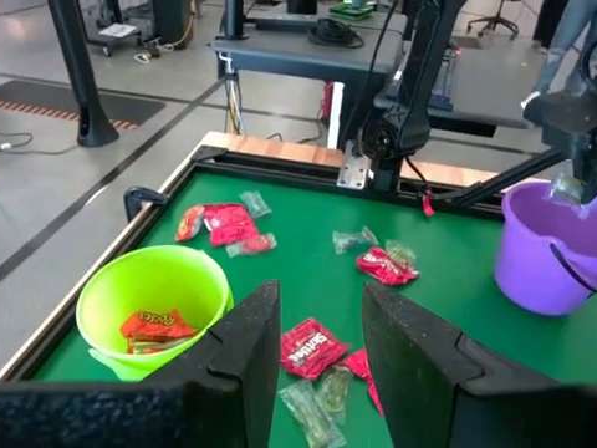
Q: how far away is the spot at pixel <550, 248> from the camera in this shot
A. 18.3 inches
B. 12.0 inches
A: A
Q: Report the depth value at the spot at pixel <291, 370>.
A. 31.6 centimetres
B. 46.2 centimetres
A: B
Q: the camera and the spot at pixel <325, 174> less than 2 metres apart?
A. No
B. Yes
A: B
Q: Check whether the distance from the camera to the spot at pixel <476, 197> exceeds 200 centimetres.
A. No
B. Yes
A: A
